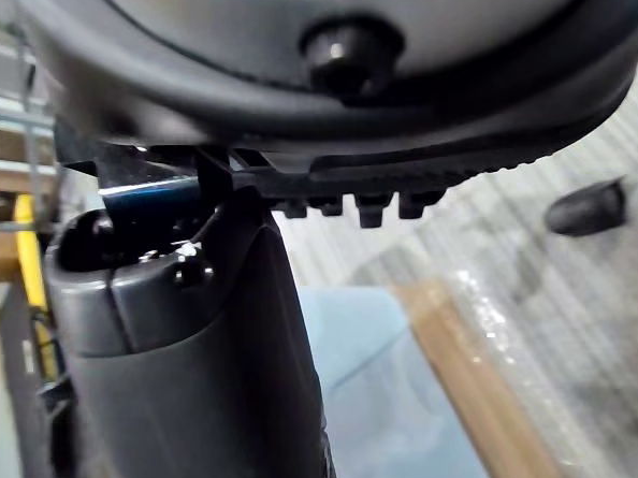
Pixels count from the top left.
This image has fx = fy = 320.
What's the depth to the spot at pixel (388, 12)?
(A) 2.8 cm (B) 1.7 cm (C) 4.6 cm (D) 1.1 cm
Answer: (C) 4.6 cm
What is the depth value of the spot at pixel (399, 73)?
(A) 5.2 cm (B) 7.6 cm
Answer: (A) 5.2 cm
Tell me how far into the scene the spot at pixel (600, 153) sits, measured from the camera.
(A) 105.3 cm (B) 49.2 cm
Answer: (B) 49.2 cm
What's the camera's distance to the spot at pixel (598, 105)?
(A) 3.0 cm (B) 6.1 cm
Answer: (B) 6.1 cm
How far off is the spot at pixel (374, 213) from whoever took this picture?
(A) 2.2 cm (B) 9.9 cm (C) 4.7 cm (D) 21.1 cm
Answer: (B) 9.9 cm
